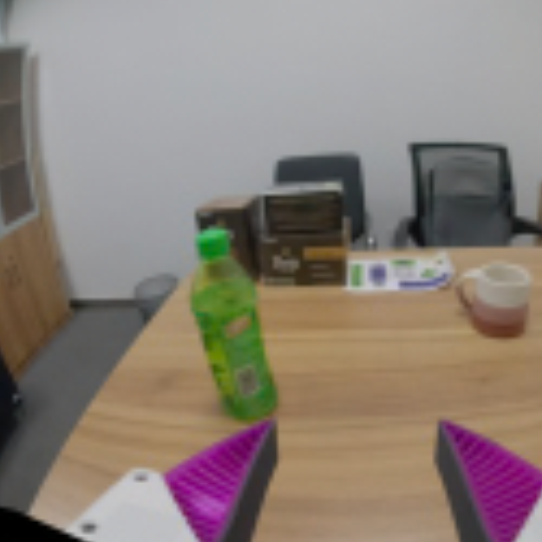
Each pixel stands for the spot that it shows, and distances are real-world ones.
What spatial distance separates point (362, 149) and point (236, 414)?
1.565 meters

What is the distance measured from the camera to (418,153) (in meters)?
1.328

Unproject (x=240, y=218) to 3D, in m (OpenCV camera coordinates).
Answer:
(-0.055, -0.089, 0.651)

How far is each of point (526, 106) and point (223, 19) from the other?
156.9cm

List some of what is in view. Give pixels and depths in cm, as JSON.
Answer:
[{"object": "dark box", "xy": [301, 231], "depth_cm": 62.6}, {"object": "long wooden table", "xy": [388, 401], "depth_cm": 38.0}, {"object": "small bowl-like container", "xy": [500, 301], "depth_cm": 41.5}]

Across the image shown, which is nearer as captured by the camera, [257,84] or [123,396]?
[123,396]

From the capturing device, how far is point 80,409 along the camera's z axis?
153.9 centimetres

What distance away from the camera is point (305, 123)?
1.702m

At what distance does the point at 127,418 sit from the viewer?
16.36 inches

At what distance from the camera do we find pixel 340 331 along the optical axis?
0.519 meters

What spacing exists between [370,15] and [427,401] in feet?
5.648

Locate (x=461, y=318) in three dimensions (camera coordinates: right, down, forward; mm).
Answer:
(272, 70, 495)

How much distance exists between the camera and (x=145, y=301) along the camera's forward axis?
1882mm

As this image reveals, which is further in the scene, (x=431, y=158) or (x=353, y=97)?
(x=353, y=97)

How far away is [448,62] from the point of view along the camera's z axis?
1.432 meters

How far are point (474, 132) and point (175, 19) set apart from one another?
5.373 ft

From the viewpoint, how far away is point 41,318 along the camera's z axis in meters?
2.102

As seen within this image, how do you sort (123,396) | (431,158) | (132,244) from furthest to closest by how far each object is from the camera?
(132,244)
(431,158)
(123,396)
